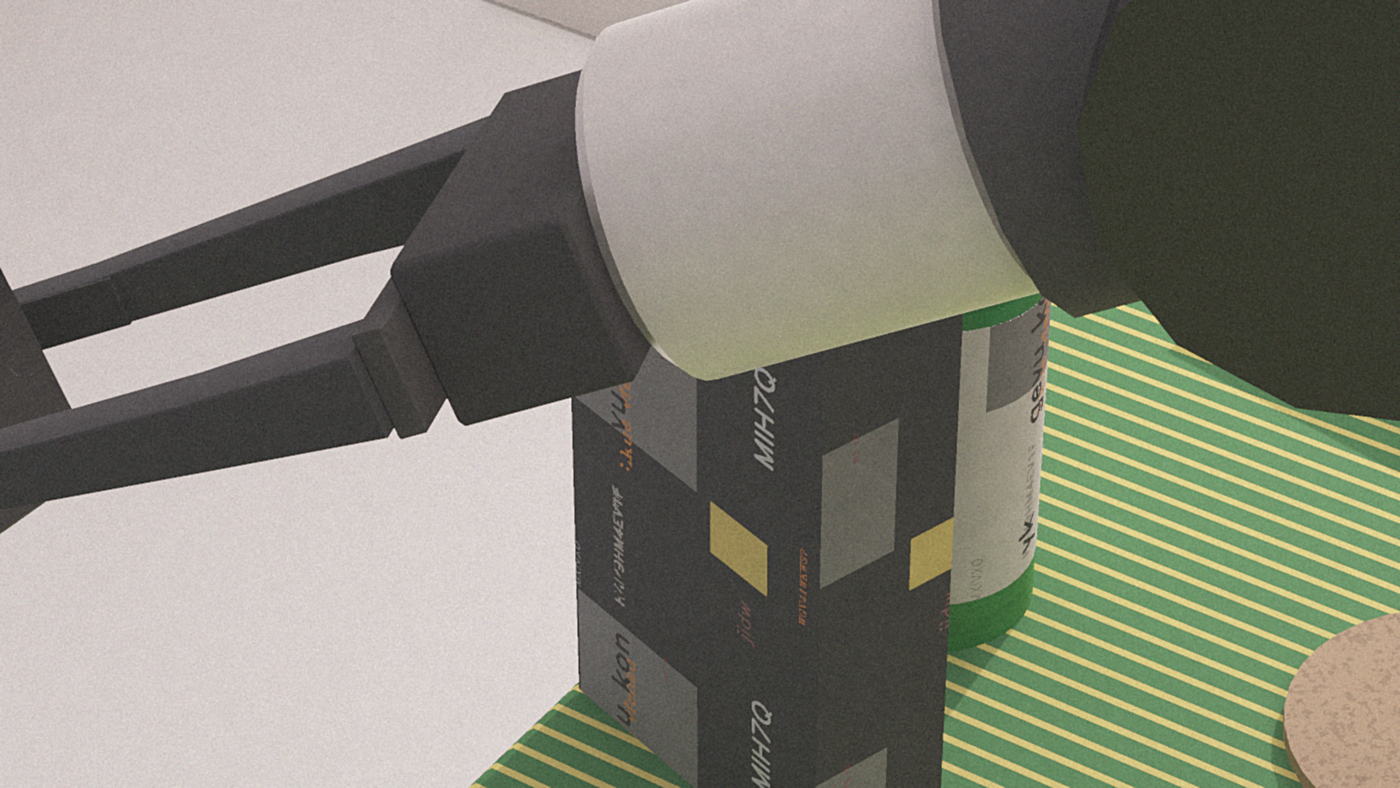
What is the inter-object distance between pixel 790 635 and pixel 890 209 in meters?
0.21

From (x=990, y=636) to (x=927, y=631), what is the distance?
3.58 inches

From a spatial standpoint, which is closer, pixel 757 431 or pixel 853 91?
pixel 853 91

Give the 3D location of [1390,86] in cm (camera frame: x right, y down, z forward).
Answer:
(10.5, -4.7, 60.9)

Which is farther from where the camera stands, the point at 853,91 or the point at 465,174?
the point at 465,174

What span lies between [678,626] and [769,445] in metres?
0.08

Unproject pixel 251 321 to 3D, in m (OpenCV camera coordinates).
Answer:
(-0.245, -0.040, 2.195)

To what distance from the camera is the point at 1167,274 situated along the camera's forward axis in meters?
0.64

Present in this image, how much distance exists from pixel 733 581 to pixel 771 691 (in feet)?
0.09

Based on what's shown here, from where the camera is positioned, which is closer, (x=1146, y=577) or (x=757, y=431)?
(x=757, y=431)

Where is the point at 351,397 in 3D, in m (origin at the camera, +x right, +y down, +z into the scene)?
(-0.059, 0.001, 0.679)

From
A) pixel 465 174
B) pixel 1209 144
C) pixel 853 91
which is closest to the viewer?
pixel 1209 144

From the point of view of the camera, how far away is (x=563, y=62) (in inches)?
94.63

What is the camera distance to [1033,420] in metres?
0.94

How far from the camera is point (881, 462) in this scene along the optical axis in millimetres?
836

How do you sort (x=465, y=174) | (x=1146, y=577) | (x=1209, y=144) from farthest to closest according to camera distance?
(x=1146, y=577) → (x=465, y=174) → (x=1209, y=144)

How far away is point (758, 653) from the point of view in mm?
875

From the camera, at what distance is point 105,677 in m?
1.96

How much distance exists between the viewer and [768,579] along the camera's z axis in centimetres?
85.9

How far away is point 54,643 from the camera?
77.98 inches

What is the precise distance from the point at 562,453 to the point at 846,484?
1.27 m

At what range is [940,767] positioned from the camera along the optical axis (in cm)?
90.5

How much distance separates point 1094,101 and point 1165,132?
1.2 centimetres
